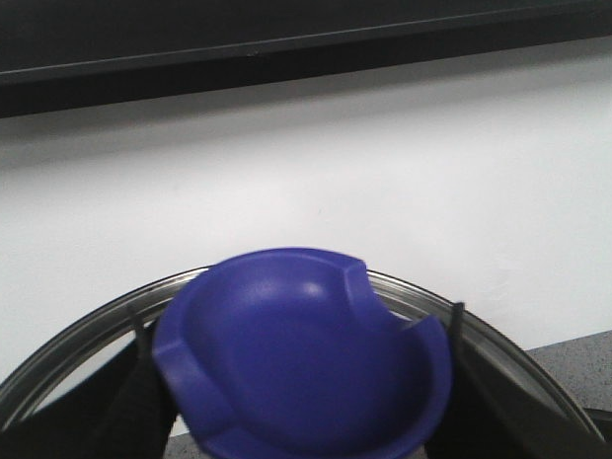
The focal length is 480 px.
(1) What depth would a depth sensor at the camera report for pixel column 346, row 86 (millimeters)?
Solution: 348
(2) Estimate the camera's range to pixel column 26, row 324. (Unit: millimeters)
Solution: 367
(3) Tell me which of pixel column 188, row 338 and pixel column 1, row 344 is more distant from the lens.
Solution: pixel column 1, row 344
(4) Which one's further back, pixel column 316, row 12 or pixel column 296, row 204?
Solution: pixel column 296, row 204
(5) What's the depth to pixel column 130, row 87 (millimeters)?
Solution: 244
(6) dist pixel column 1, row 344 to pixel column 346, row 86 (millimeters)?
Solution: 321
